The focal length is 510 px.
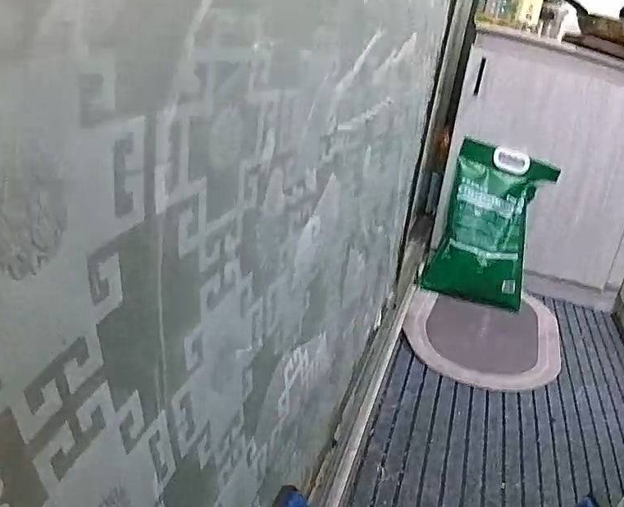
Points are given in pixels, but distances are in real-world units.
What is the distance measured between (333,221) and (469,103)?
99.9cm

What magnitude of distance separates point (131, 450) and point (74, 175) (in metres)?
0.11

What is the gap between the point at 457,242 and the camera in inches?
49.71

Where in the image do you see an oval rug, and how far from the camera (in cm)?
(485,340), 110.1 cm

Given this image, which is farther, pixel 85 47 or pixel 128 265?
pixel 128 265

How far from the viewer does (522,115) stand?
1.22 metres

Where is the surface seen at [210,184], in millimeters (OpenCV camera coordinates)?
(-43, -30, 210)

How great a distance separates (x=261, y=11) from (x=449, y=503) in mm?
689

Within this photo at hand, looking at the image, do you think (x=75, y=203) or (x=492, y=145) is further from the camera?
(x=492, y=145)

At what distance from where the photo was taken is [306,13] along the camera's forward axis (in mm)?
254

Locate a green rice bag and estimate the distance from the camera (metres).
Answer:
(489, 218), 1.241 metres

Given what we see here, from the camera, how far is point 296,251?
1.130 ft

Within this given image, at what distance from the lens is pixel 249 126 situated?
0.763 feet

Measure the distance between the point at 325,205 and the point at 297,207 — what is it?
0.07 meters

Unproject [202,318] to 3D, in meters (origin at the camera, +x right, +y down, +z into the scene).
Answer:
(-0.050, 0.028, 0.227)

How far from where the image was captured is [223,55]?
0.19 m

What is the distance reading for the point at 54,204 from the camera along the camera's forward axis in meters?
0.12

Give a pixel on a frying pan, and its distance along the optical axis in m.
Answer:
(616, 34), 1.247 m

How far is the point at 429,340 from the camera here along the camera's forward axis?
1073 mm

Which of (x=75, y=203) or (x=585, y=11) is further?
(x=585, y=11)
